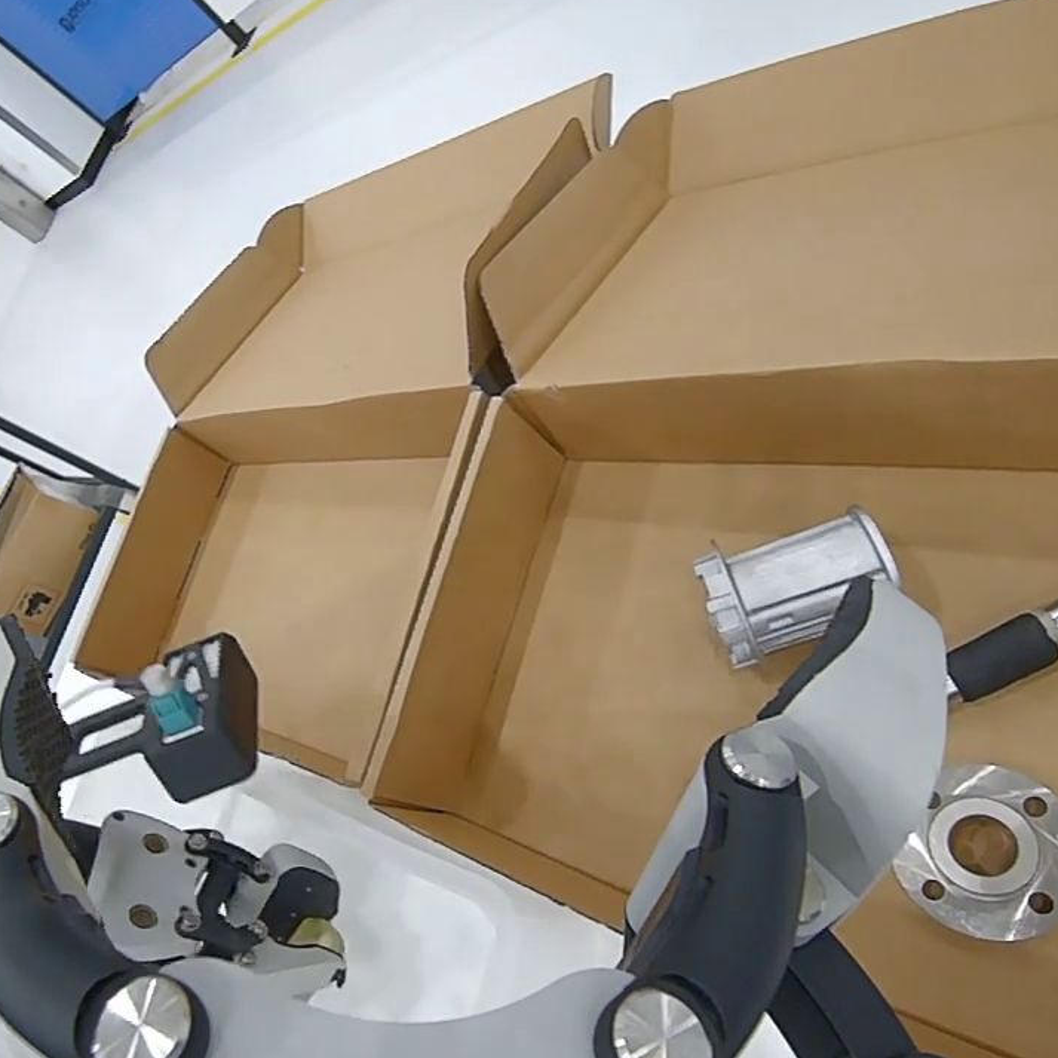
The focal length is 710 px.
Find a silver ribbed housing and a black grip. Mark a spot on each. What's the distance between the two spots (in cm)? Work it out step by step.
Silver ribbed housing: at (793, 583), depth ≈ 25.7 cm
Black grip: at (1006, 656), depth ≈ 23.2 cm
Difference across the image ≈ 6.9 cm
Depth difference = 25.7 - 23.2 = 2.5 cm
Distance = sqrt(difference across the image^2 + depth difference^2) = sqrt(6.9^2 + 2.5^2) = 7.3 cm
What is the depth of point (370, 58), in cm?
235.1
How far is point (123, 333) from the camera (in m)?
2.76
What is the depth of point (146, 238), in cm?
303.2
